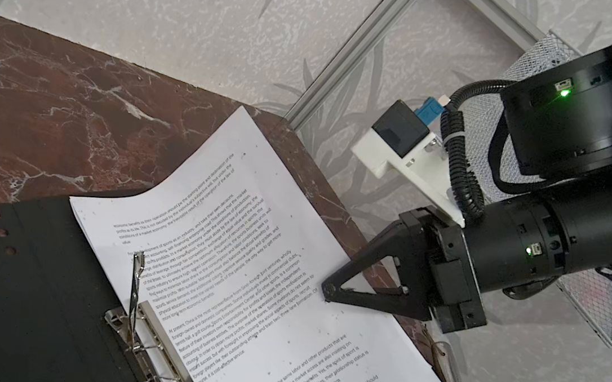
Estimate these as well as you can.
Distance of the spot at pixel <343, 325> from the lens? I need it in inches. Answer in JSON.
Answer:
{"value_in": 13.8}
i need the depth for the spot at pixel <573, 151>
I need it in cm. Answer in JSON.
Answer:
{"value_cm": 27.5}
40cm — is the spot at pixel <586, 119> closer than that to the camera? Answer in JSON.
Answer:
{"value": true}
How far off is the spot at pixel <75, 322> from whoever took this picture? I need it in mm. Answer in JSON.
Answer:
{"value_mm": 232}
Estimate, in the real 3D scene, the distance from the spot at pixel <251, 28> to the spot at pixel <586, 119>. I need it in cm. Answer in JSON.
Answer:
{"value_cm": 51.6}
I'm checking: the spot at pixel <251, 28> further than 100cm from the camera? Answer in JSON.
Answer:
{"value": false}
